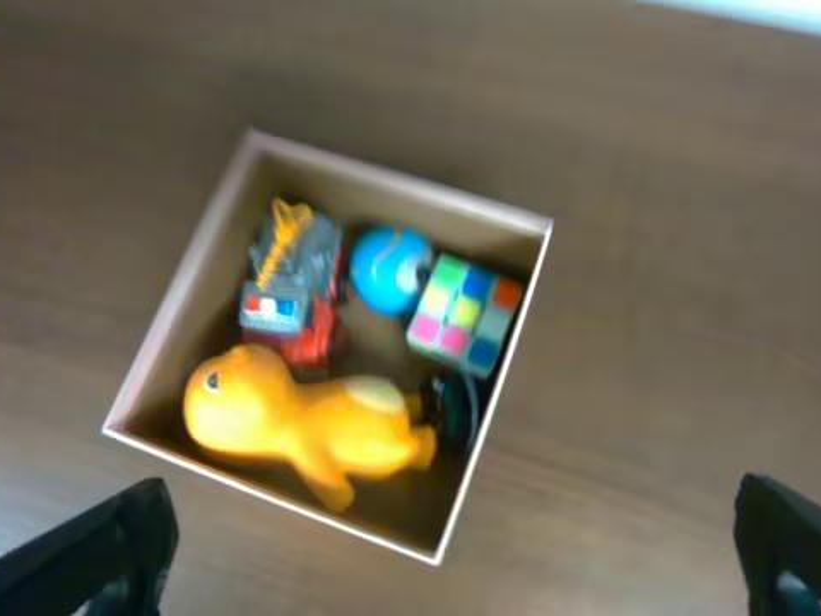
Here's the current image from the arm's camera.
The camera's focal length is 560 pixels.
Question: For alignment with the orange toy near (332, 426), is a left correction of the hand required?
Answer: yes

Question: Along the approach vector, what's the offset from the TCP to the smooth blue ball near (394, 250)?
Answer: 26.1 cm

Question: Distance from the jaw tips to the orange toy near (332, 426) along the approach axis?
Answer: 17.9 cm

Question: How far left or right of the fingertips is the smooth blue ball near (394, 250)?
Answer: 3.0 cm to the left

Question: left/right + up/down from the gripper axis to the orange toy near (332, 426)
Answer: 6.0 cm to the left; 11.7 cm down

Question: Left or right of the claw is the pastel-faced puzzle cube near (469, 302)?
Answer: right

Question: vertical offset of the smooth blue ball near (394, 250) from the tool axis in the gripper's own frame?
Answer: 4.3 cm down

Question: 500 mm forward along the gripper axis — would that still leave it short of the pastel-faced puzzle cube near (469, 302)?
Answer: no

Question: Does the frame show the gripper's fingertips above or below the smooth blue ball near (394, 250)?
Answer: below

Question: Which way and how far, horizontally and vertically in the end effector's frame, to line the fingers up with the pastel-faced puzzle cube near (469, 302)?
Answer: 1.7 cm to the right; 6.8 cm down

